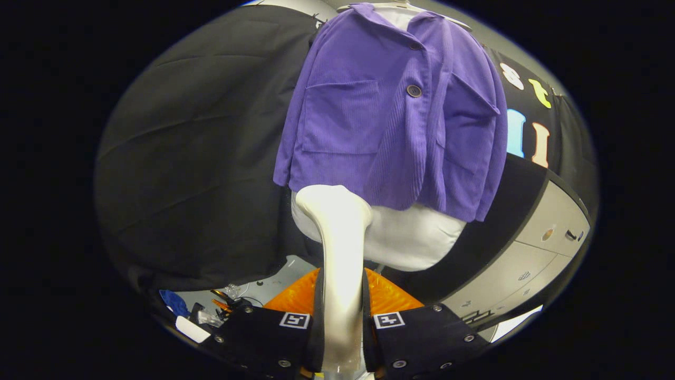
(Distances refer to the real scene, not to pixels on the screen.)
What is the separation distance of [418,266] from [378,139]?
0.248 m

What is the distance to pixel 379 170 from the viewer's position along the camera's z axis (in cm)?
22.8

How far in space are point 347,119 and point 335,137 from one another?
0.122ft

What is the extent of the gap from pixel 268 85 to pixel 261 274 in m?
1.270

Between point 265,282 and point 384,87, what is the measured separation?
4.113 feet

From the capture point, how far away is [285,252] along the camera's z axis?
1049mm

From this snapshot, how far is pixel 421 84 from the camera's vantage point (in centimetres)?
16.5

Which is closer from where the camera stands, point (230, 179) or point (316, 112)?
point (316, 112)

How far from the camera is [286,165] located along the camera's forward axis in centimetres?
30.0

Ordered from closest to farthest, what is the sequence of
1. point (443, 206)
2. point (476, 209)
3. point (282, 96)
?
point (443, 206) → point (476, 209) → point (282, 96)

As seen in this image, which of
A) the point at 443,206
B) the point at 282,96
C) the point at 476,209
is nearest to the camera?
the point at 443,206

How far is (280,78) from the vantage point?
59.8 cm

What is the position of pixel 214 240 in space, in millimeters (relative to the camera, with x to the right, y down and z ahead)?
(-661, 262, 681)

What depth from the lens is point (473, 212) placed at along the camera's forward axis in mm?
209

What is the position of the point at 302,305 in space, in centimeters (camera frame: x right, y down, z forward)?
(-2.4, 7.4, 8.1)

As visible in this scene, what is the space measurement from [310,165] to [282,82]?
2.313 ft

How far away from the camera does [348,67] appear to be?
20.2 cm

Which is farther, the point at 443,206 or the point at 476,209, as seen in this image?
the point at 476,209

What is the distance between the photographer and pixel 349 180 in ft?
0.843

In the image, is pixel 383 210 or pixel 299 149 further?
pixel 299 149

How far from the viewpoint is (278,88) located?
0.618 m

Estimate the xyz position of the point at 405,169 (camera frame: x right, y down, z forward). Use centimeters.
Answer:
(7.3, -3.6, 19.2)

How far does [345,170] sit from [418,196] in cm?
11.6
